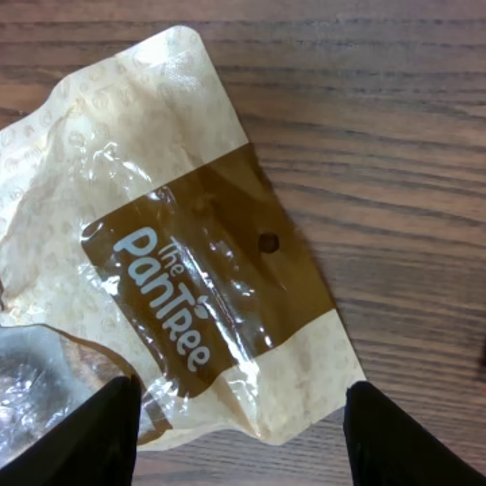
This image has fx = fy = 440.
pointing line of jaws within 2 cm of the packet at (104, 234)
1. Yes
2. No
2

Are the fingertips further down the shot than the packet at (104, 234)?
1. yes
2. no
1

